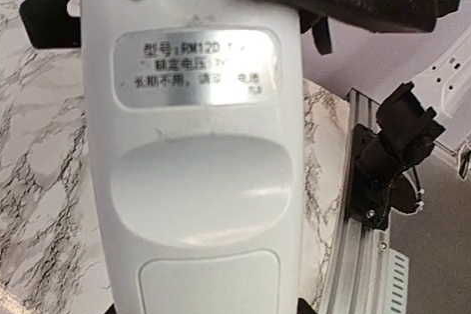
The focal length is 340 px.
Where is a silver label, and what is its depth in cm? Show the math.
Position in the image: (219, 66)
Endpoints: (114, 70), (278, 65)
Size in the image = √((278 - 114)² + (70 - 65)²) = 164 px
Real size ≈ 3.0 cm
Distance = focal length × real size / size in the image = 340 × 3.0 / 164 = 6.2 cm
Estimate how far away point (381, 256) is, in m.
0.379
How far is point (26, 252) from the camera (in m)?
0.273
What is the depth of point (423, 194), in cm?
48.2
